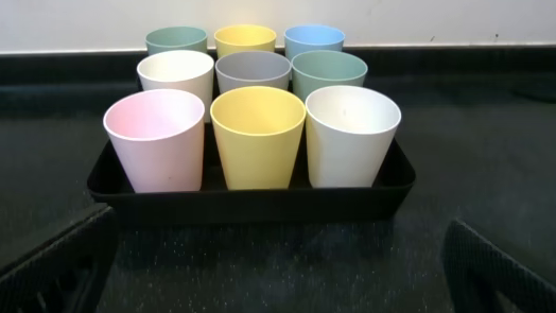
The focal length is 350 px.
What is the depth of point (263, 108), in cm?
31.3
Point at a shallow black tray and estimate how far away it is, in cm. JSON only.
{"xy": [216, 205], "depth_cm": 27.7}
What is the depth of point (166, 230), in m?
0.284
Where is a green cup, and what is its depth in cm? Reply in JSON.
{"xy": [325, 68], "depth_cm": 39.7}
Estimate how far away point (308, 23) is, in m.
0.486
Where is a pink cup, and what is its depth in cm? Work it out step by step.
Location: (153, 121)
Edge pixels: (153, 90), (153, 191)
Span in the image = 191 − 90 = 101 px
Physical span ≈ 8.5 cm
Depth = focal length × physical span ÷ span in the image = 350 × 8.5 ÷ 101 = 29.5 cm
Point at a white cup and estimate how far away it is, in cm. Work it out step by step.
Location: (352, 114)
Edge pixels: (353, 86), (353, 186)
Span in the image = 186 − 86 = 100 px
Physical span ≈ 8.9 cm
Depth = focal length × physical span ÷ span in the image = 350 × 8.9 ÷ 100 = 31.1 cm
